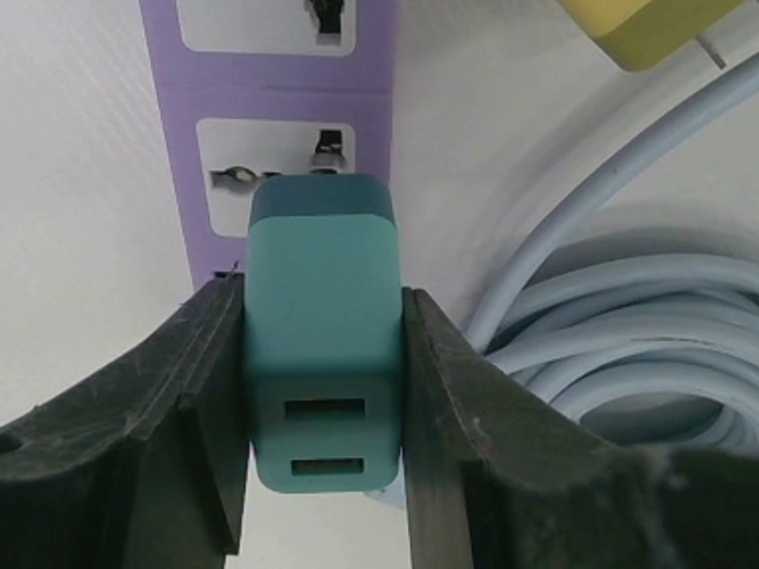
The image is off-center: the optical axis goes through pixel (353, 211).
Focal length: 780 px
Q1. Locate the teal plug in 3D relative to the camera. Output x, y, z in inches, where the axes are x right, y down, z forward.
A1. (-0.2, 0.5, 5.1)

